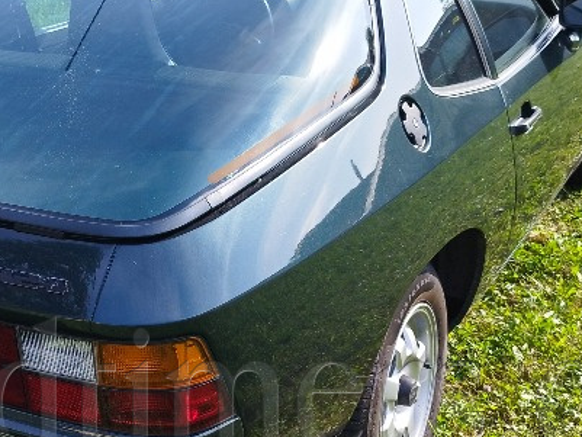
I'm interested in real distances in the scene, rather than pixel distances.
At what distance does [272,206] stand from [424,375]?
39.7 inches

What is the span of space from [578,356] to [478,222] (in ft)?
2.74

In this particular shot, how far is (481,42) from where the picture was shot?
318 centimetres

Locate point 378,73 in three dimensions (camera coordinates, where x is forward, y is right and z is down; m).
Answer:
(2.57, 0.19, -0.33)

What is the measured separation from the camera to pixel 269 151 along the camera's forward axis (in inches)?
86.1

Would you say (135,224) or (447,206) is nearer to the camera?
(135,224)

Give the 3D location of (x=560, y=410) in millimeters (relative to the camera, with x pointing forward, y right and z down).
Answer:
(3326, 763, 549)

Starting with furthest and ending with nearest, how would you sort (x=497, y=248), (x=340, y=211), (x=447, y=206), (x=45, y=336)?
(x=497, y=248), (x=447, y=206), (x=340, y=211), (x=45, y=336)

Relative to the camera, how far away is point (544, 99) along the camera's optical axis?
3.51 metres

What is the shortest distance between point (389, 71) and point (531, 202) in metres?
1.10

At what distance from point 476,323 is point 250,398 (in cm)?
188

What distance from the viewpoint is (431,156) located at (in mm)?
2650

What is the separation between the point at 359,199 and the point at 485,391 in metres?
1.25

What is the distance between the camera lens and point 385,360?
2.52 meters

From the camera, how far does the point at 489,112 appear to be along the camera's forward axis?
302 cm

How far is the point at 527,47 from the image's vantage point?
3.57 m

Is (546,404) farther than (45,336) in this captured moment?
Yes

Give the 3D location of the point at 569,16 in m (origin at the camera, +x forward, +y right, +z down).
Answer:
(3.81, 0.91, -0.67)

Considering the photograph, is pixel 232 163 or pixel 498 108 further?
pixel 498 108

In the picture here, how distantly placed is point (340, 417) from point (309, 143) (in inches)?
23.2

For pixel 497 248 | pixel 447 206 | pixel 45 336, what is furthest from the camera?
pixel 497 248

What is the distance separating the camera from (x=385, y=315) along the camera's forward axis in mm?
2473

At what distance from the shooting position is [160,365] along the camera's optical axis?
1.88 meters
